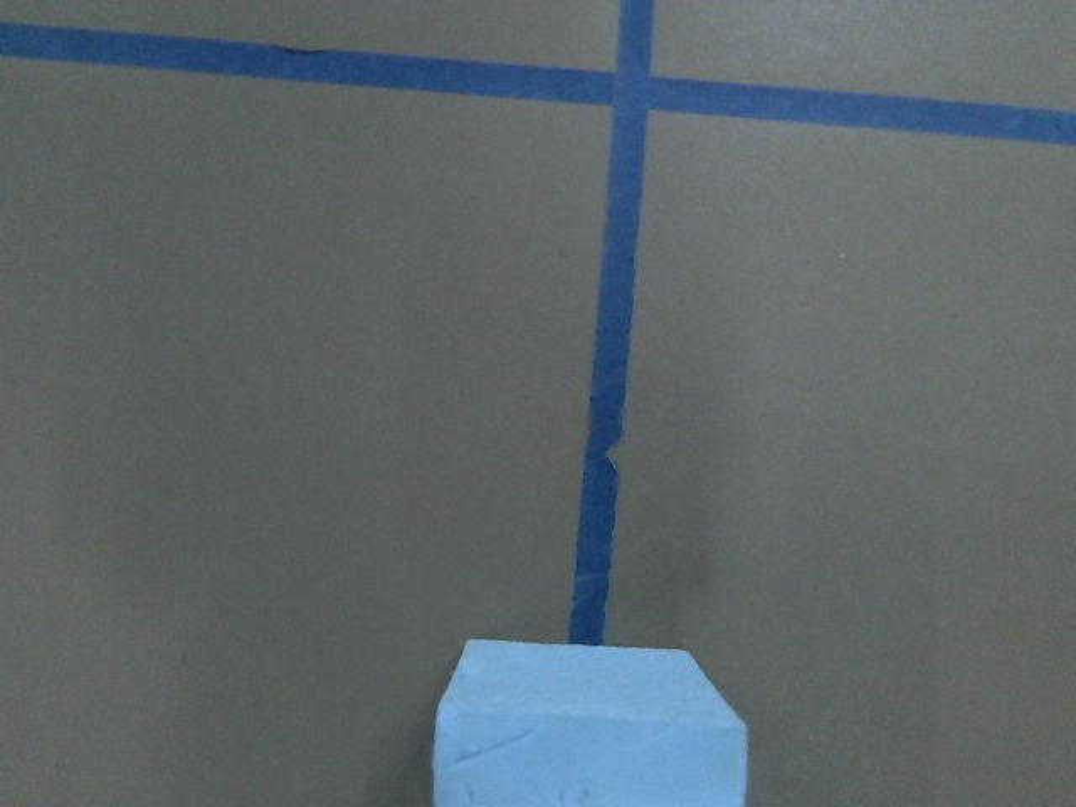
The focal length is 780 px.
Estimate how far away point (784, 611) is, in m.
0.210
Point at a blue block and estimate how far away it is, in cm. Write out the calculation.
Position in the image: (543, 723)
Opposite edges: (437, 723), (743, 723)
Apparent size = 743 - 437 = 306 px
Real size: about 5.7 cm
Depth = focal length * real size / apparent size = 780 * 5.7 / 306 = 14.5 cm
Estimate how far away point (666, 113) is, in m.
0.217
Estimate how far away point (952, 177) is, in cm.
21.7
